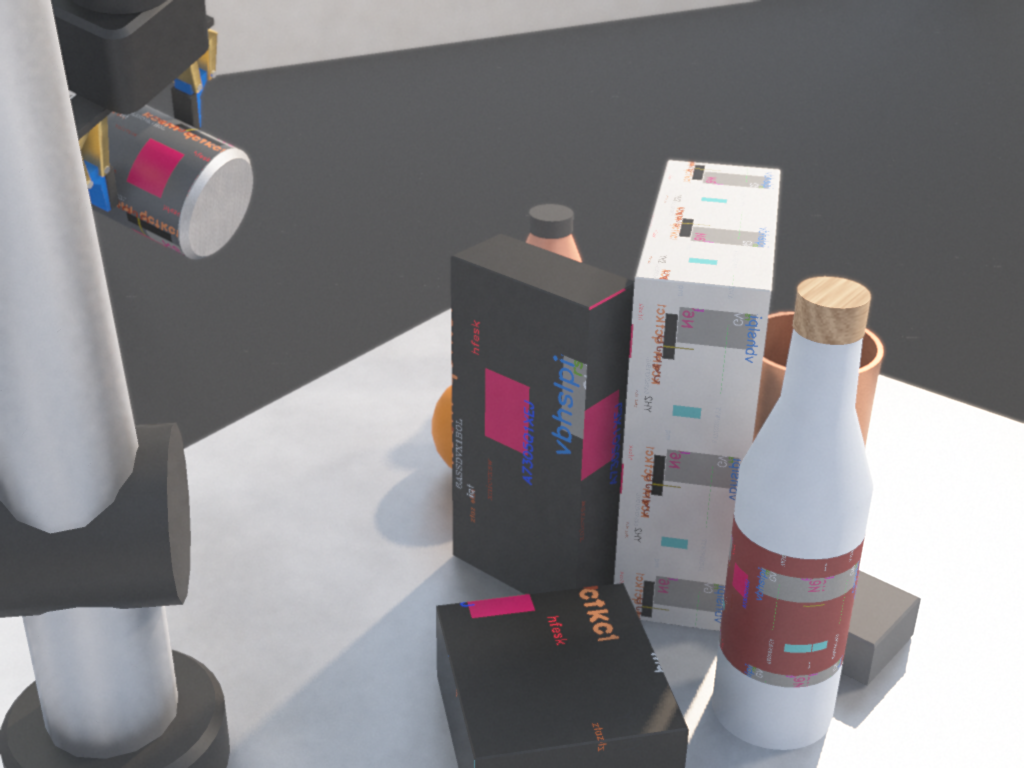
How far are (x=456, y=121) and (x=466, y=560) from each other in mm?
2701

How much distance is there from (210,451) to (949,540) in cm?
46.4

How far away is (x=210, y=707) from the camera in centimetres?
61.9

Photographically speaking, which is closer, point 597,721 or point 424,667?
point 597,721

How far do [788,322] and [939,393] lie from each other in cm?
144.0

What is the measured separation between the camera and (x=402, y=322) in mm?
2408

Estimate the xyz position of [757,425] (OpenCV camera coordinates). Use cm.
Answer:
(15.4, 2.6, 84.2)

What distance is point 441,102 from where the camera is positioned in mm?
3489

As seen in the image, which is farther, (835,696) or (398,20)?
(398,20)

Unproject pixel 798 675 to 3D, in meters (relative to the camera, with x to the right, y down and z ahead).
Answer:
(0.133, 0.136, 0.625)

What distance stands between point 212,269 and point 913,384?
4.309 ft

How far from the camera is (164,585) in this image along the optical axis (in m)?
0.54

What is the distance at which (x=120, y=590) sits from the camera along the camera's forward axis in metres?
0.54

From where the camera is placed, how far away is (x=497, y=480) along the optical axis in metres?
0.73

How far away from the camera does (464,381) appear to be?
0.71 m

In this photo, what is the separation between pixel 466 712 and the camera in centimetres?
60.1

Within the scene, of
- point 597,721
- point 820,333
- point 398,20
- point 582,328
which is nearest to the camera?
point 820,333
